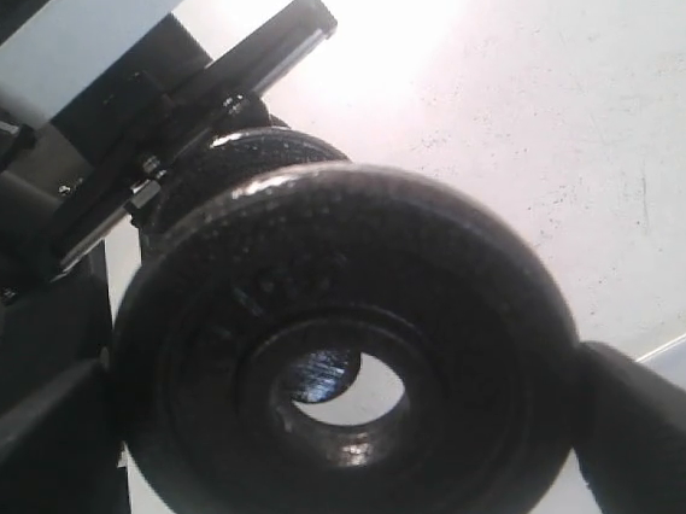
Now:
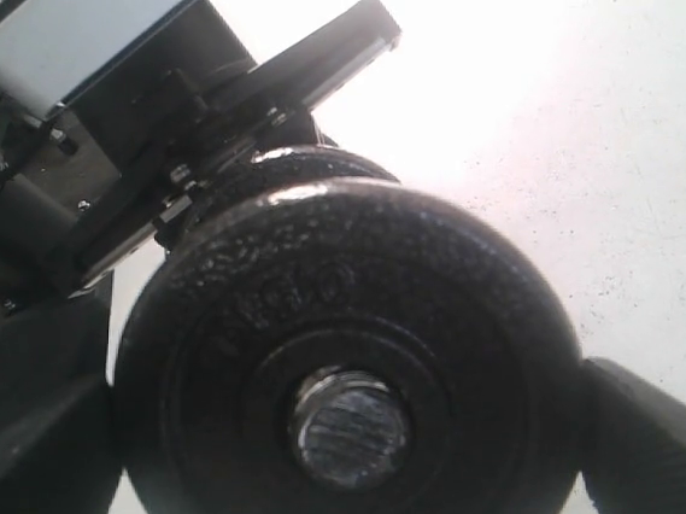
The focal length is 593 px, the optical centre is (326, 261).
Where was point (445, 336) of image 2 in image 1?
moved
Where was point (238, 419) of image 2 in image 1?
moved
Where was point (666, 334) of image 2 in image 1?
[615, 228]
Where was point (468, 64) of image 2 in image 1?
[415, 6]
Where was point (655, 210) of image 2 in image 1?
[597, 120]
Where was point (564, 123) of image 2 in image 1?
[509, 51]
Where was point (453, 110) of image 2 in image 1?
[407, 52]
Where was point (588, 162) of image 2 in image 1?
[534, 84]
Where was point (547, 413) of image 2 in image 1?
moved
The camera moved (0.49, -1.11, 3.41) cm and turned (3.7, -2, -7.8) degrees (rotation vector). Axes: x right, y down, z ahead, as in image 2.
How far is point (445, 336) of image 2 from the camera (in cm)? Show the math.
In image 1: it moved, so can't triangulate
Depth by eye ≈ 9.3 cm
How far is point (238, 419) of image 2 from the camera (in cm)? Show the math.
In image 1: it moved, so can't triangulate
Depth by eye ≈ 9.6 cm
